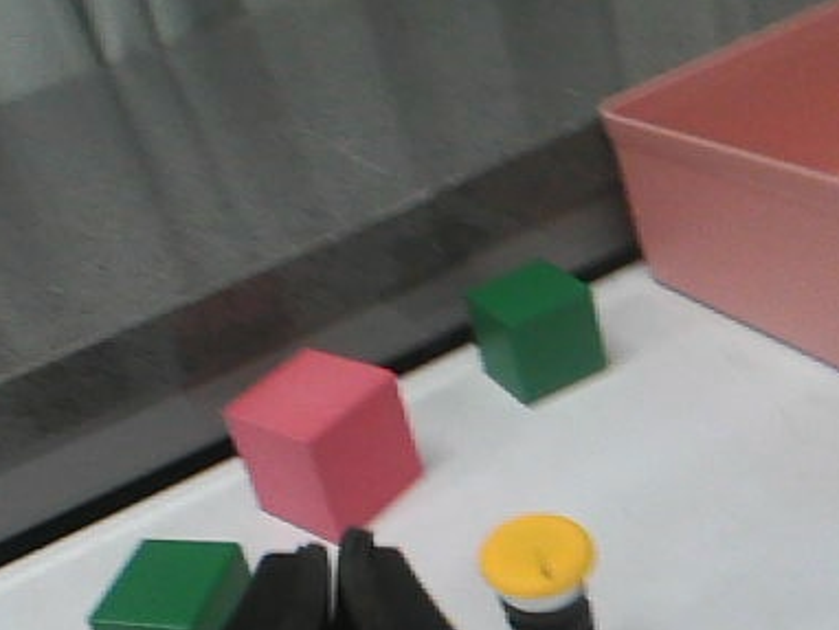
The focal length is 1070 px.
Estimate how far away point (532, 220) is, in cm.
59.7
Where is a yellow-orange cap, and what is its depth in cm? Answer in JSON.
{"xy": [539, 556], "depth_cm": 34.4}
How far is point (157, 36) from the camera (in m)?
1.110
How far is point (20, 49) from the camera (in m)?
1.061
